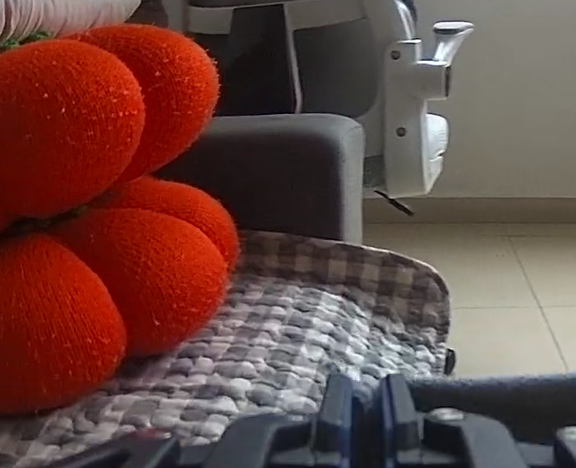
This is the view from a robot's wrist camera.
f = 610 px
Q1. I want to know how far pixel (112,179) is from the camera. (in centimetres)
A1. About 41.1 centimetres.

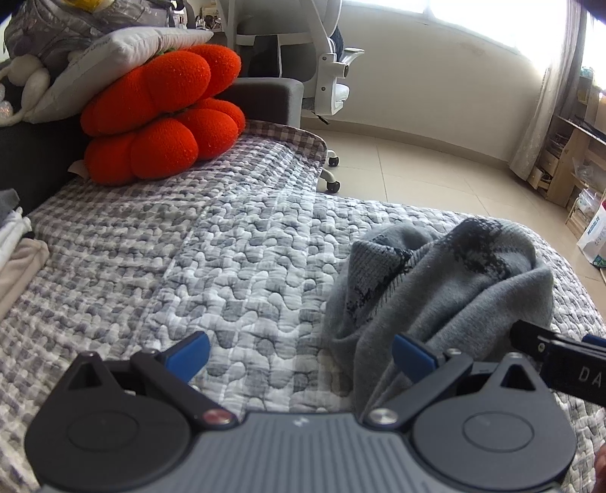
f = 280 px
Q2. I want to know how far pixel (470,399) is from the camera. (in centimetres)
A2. About 5.9 centimetres.

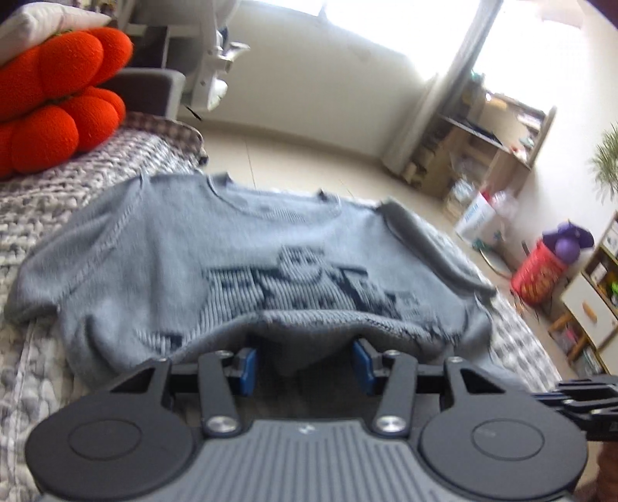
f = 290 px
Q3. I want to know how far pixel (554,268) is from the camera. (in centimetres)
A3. About 118.5 centimetres.

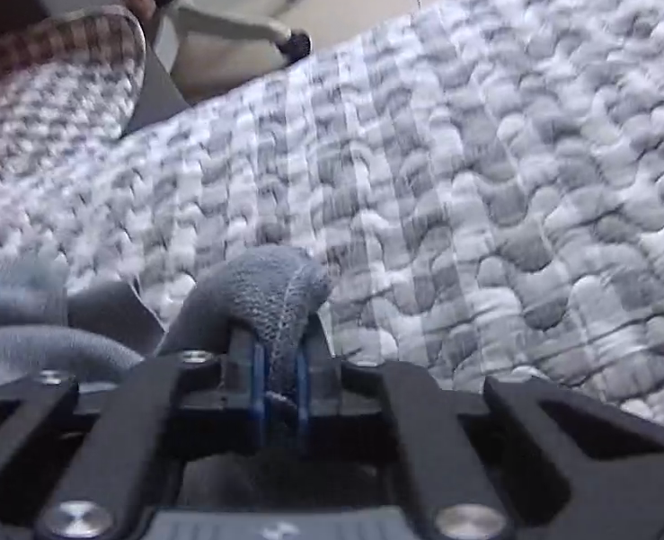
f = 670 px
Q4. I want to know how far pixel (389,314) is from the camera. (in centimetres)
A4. About 24.4 centimetres.

